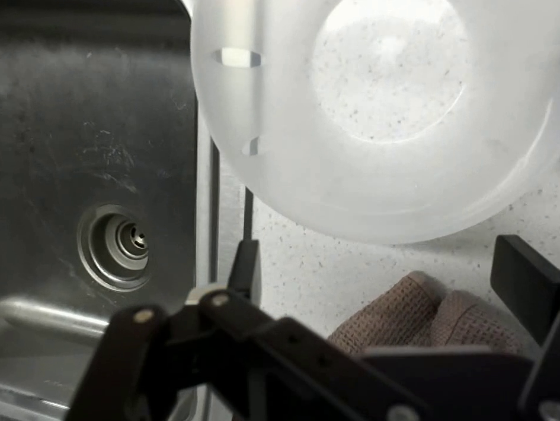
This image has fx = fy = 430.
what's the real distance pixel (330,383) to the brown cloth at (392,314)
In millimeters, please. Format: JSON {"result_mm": 237}
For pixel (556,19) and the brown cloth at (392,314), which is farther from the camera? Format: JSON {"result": "brown cloth at (392,314)"}
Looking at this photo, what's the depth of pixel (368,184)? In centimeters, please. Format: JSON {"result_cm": 29.0}
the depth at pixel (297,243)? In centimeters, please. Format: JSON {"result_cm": 34.3}
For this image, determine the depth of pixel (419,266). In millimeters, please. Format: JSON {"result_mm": 319}
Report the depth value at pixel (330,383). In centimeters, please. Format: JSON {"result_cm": 7.8}
